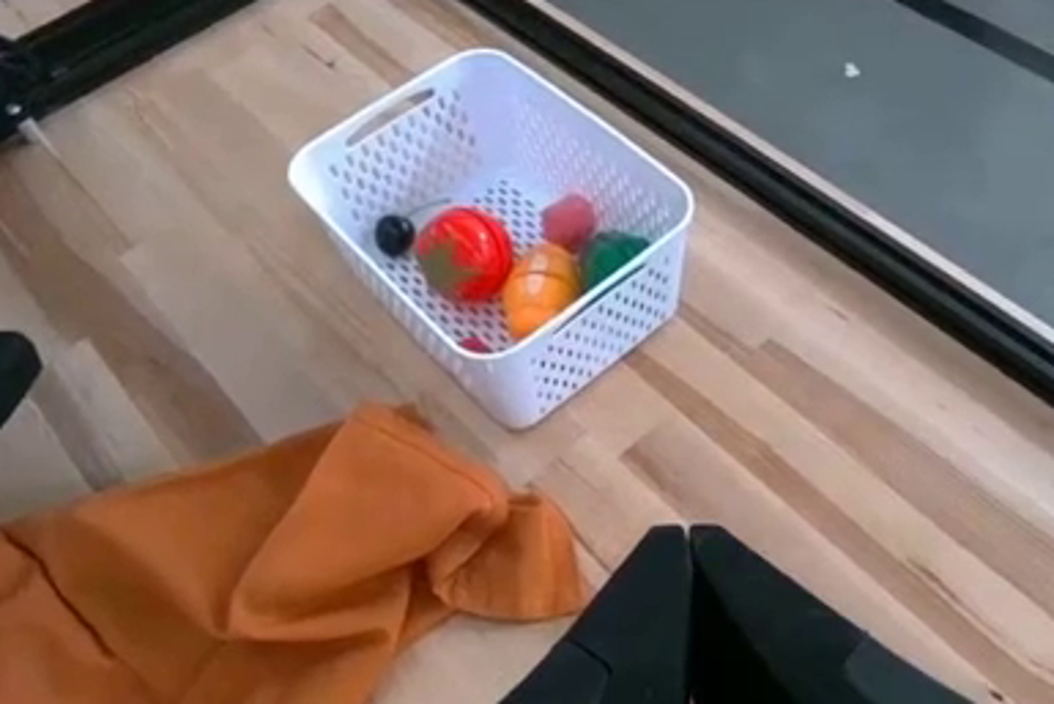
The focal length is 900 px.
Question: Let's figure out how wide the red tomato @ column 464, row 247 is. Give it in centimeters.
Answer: roughly 5.4 centimeters

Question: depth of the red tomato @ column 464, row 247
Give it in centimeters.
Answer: Its depth is about 49.3 centimeters.

